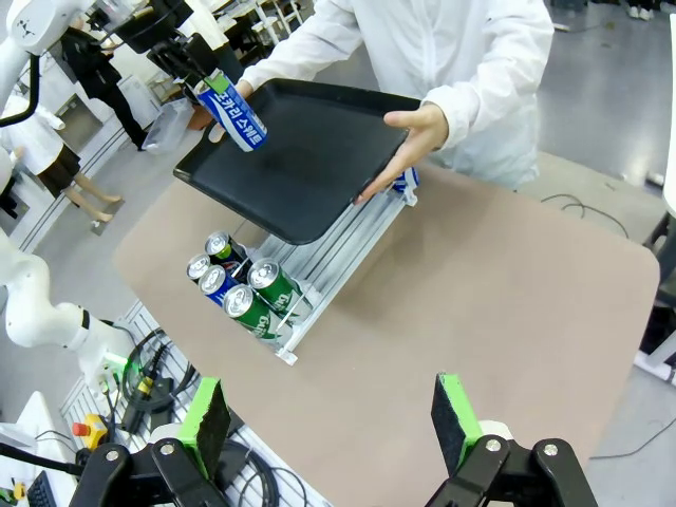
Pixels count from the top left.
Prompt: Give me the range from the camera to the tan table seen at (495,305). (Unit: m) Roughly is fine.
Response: Looks like 0.55 m.

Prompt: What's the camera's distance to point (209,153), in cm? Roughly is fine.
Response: 69 cm or so.

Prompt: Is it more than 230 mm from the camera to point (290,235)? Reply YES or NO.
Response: YES.

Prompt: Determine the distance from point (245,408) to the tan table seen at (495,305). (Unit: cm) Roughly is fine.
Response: About 43 cm.

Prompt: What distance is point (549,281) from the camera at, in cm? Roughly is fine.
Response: Estimated at 53 cm.

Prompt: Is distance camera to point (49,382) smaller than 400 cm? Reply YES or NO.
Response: YES.

